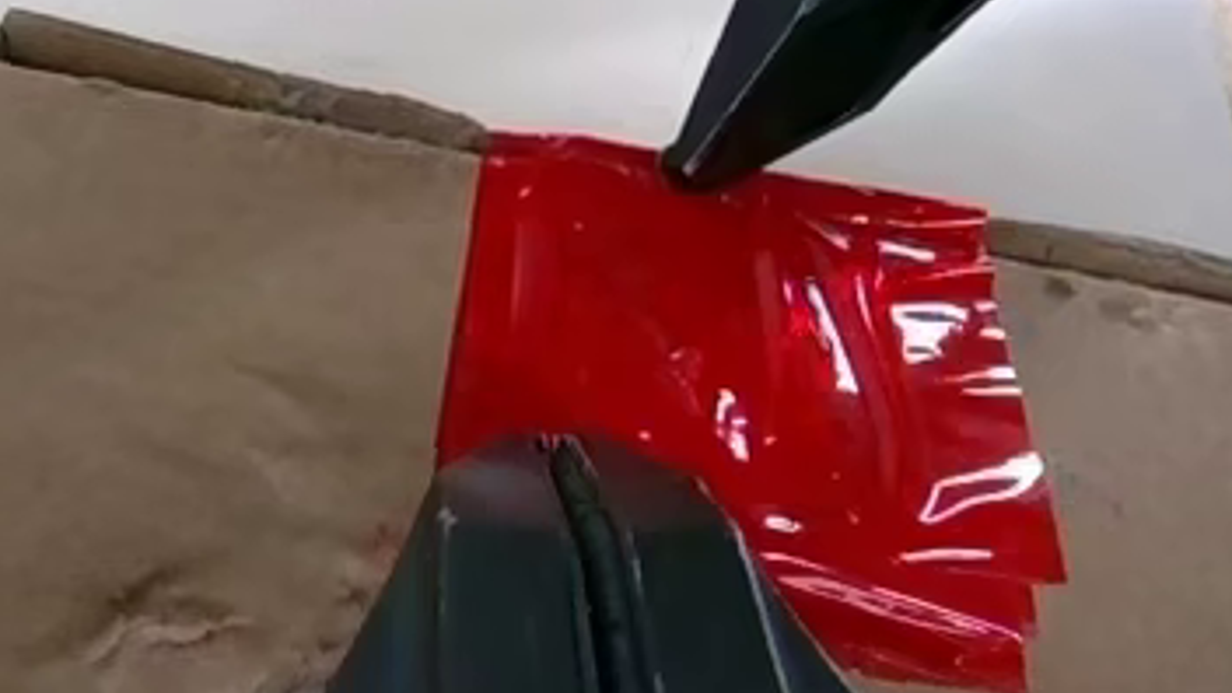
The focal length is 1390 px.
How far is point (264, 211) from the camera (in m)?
0.116
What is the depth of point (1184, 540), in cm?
11.0
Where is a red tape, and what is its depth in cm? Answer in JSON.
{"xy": [789, 337], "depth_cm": 11.8}
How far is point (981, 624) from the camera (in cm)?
10.2
